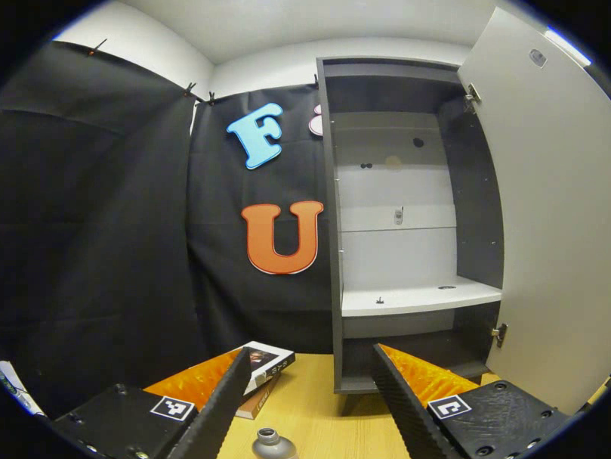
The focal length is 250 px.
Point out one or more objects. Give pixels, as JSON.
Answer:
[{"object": "wooden worktop", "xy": [348, 431]}]

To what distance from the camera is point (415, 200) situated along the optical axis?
633mm

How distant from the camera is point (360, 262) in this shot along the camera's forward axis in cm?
64.3

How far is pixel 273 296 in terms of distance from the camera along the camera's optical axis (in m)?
0.833

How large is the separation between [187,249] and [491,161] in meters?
1.036

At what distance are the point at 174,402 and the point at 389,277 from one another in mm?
639

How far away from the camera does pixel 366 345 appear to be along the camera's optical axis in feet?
1.831

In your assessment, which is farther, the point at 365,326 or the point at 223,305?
the point at 223,305

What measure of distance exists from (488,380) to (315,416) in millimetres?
455

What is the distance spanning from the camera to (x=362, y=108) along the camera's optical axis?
65.3 centimetres

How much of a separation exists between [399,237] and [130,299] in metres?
0.917

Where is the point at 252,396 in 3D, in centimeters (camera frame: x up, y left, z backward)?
(-46.1, 13.7, -44.9)

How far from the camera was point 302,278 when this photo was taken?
0.822 meters

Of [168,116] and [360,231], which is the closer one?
[360,231]

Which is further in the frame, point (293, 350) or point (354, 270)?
point (293, 350)

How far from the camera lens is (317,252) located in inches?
32.68

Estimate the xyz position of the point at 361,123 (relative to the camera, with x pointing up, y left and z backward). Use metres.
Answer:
(0.383, -0.173, -0.686)

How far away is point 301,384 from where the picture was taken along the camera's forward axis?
0.552 metres
